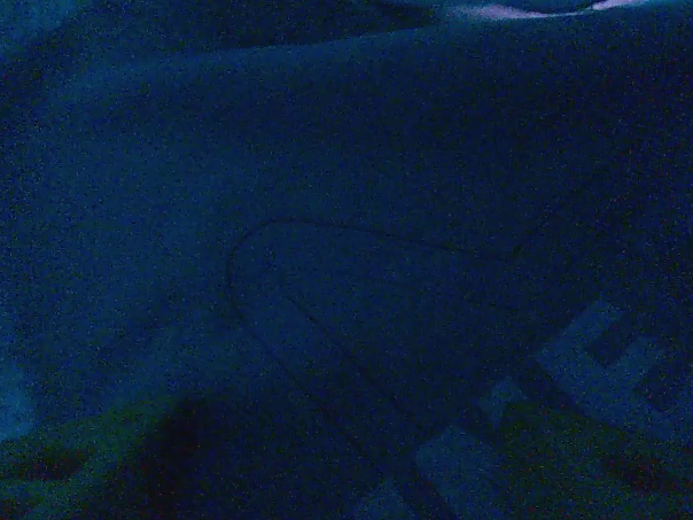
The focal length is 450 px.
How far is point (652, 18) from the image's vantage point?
0.095 metres

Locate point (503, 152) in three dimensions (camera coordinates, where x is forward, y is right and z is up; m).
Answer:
(0.096, 0.033, 0.023)

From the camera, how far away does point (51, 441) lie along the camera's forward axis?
0.070 meters

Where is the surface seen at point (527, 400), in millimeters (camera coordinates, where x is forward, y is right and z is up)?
(86, 35, -27)

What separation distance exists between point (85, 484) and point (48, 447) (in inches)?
0.56

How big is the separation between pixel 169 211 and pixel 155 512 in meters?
0.059

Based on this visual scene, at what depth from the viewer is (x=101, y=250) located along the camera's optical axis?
9.8 cm

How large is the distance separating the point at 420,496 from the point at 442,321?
0.105 feet

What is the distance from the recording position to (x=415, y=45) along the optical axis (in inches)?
3.72

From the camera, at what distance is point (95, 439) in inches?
2.83

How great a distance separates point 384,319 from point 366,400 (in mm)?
15

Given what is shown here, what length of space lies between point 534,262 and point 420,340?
29mm

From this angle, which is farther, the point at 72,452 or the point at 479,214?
the point at 479,214

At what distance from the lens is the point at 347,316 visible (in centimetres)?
8.8

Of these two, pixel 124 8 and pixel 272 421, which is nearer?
pixel 272 421

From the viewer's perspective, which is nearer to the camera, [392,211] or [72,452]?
[72,452]

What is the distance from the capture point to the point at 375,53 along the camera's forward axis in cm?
9.5

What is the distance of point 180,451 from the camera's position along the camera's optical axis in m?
0.082

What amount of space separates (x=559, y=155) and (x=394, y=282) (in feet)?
0.151

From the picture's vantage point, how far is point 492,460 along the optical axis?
8.8 centimetres

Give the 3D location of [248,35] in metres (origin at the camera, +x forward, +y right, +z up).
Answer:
(0.111, -0.024, 0.056)
